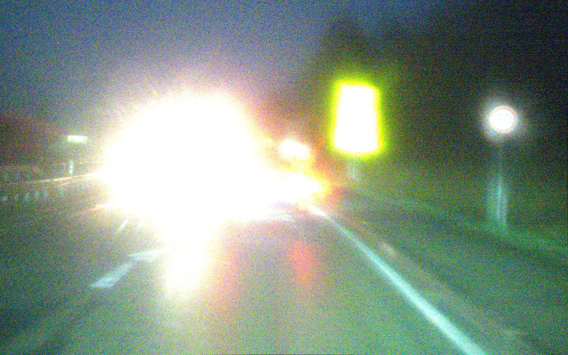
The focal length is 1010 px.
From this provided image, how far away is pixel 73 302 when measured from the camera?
406 inches

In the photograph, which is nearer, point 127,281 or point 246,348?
point 246,348

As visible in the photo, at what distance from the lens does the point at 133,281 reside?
12.1 meters

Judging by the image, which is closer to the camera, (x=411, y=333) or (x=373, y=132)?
(x=411, y=333)

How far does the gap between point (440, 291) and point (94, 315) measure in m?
3.82

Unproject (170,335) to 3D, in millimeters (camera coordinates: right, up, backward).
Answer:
(-974, -1392, -8820)

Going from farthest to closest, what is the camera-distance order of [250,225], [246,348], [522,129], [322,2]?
[322,2], [522,129], [250,225], [246,348]

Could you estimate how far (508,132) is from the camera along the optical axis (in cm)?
2233

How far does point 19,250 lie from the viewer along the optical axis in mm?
16023

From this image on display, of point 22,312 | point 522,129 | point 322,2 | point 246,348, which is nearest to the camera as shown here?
point 246,348

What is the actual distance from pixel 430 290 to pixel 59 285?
4.39 meters

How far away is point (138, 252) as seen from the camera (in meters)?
15.5

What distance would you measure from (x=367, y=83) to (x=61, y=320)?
4788 centimetres

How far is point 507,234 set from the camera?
72.9 ft

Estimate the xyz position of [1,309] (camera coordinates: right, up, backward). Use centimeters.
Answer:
(-283, -136, -1023)

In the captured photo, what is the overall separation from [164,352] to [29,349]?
106 centimetres

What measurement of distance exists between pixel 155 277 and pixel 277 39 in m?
44.6

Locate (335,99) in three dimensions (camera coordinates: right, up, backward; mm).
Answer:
(2952, 4087, -56372)

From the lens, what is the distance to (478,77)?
22.4 m

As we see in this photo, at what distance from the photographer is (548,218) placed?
79.4ft

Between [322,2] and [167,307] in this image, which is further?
[322,2]

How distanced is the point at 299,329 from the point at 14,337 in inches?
95.1

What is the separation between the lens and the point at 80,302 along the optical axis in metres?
10.4
